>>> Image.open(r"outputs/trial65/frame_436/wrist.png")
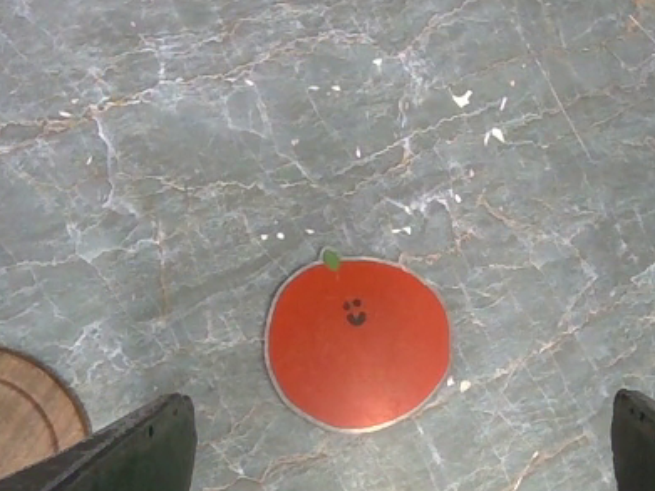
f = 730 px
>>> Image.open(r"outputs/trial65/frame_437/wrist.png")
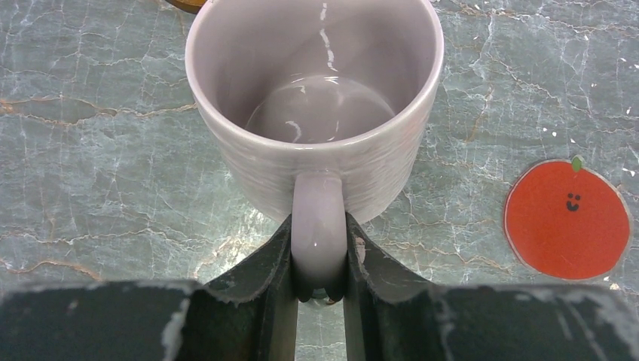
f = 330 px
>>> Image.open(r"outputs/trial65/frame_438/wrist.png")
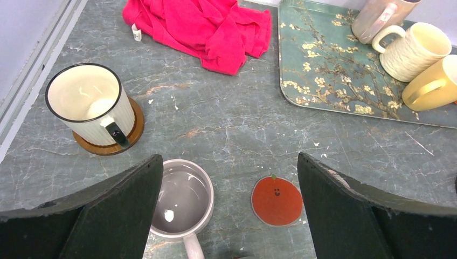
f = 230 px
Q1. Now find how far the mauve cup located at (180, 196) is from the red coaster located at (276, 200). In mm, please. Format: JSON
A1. {"result_mm": 154}

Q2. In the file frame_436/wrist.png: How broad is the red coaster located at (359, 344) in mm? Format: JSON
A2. {"result_mm": 88}

